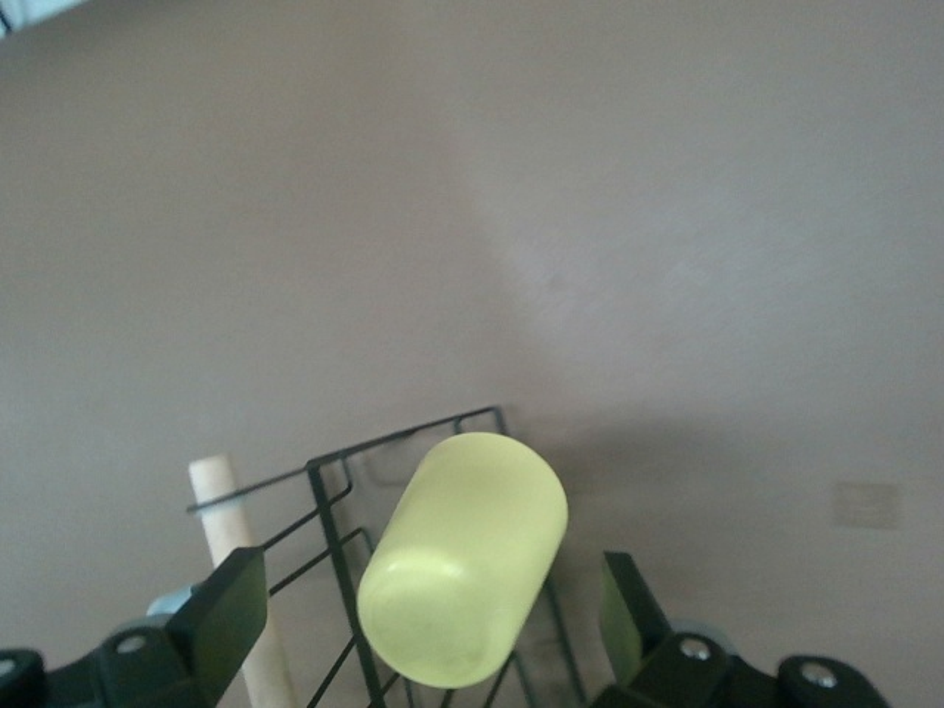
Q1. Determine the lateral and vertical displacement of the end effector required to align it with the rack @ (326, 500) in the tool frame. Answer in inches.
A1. Left by 3.3 in, then down by 2.2 in

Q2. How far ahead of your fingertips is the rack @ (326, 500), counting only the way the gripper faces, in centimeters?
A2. 19.8 cm

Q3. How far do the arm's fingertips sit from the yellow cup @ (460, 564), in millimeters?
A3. 8 mm

